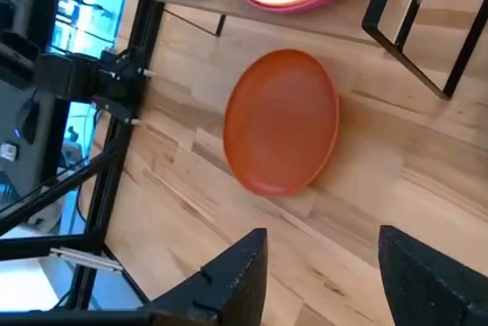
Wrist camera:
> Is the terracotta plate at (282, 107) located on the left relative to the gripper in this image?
Yes.
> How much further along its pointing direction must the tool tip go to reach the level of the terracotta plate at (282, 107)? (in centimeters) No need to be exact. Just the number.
37
